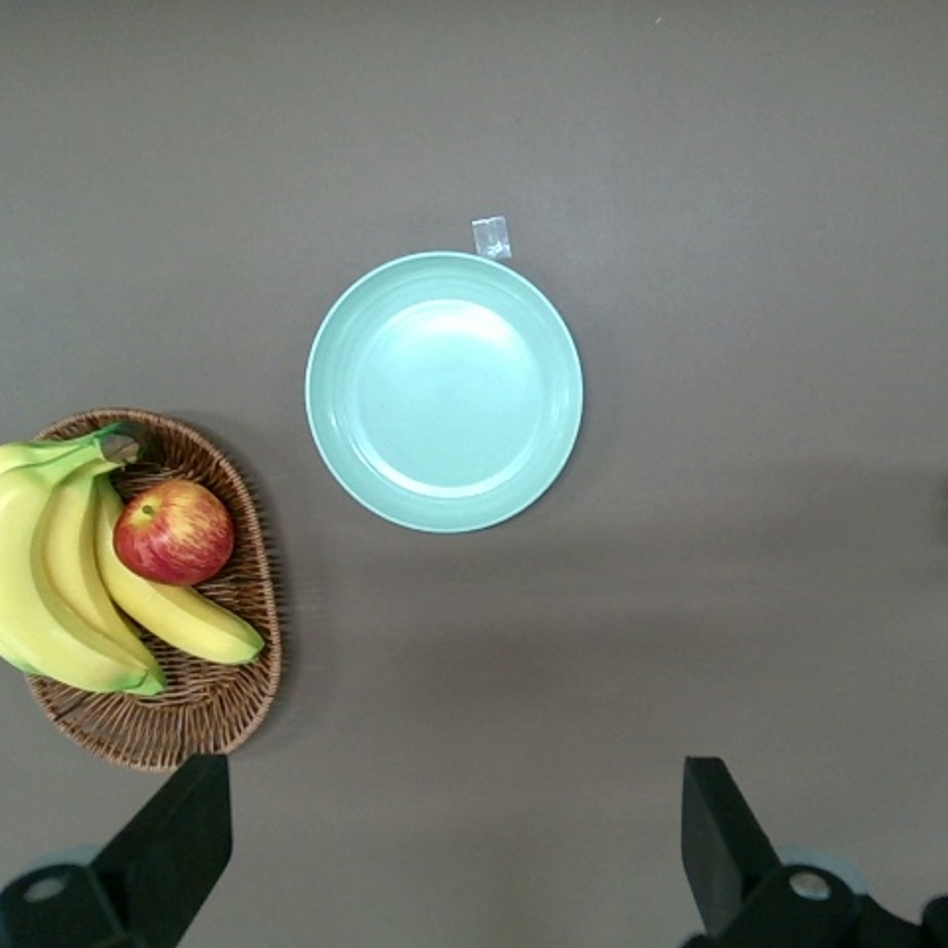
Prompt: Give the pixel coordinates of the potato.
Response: I can't spot any potato.

Prompt: Give me the fingertip distance to the plate.
Response: 16.3 inches

Prompt: Tool tip moves 8.6 inches along its heading. Still short of the small white tag seen at (488, 237) afterwards? True or false?
Response: true

